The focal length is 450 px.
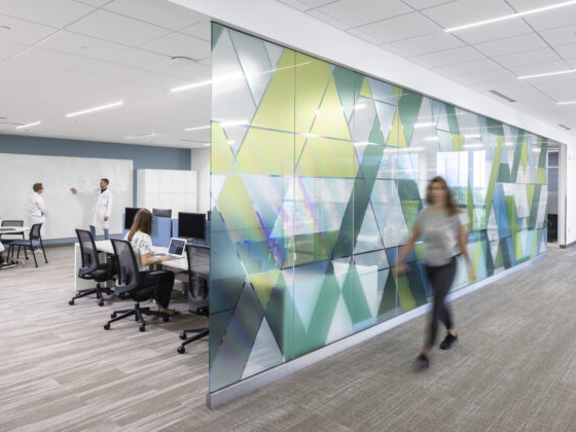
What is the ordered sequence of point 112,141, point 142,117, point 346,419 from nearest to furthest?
point 346,419, point 142,117, point 112,141

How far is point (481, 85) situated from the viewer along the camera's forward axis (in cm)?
583

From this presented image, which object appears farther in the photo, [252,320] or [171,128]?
[171,128]

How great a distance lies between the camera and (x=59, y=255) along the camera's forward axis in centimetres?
912

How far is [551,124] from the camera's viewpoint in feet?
30.1

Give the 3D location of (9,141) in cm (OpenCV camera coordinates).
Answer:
(-608, -163, 976)

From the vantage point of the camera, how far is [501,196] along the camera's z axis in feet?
23.7

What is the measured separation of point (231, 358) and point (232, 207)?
1014 millimetres

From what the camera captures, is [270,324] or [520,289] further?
[520,289]

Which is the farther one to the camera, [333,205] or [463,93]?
[463,93]

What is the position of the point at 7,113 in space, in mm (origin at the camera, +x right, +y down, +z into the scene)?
(-4427, -1616, 7054)

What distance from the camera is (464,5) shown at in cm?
330

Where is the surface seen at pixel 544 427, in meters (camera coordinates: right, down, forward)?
(1.48, 1.22, 2.66)

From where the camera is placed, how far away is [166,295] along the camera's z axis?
14.8 ft

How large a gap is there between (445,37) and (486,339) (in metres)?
2.73

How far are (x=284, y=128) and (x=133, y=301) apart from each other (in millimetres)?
3279

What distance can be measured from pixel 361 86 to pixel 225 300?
2.36 m

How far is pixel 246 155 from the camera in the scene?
3.04 metres

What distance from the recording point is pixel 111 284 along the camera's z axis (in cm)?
612

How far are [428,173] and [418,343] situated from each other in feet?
6.62

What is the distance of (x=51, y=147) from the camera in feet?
34.3

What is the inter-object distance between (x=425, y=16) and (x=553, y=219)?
10.3 metres

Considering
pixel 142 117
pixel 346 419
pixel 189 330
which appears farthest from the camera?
pixel 142 117
